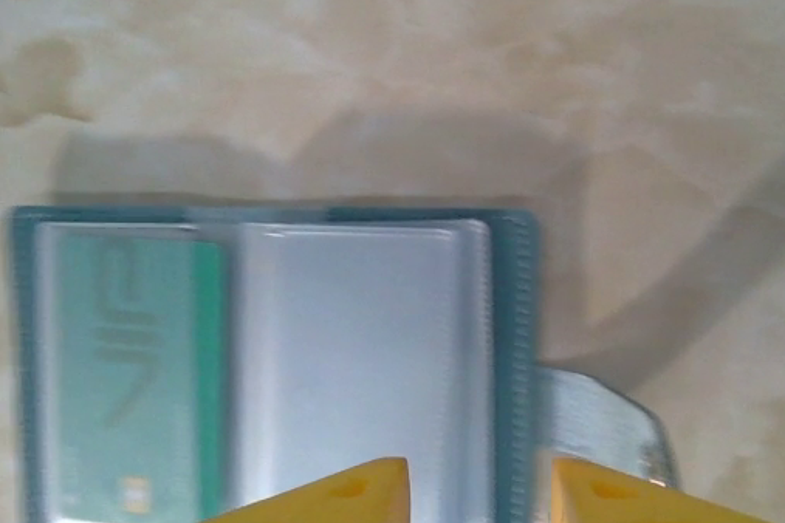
- lateral delta fingertips to the teal credit card at column 133, row 325
Answer in mm.
- left 99 millimetres
- I'd like the distance from the camera to the teal credit card at column 133, row 325. Answer in mm.
- 174 millimetres
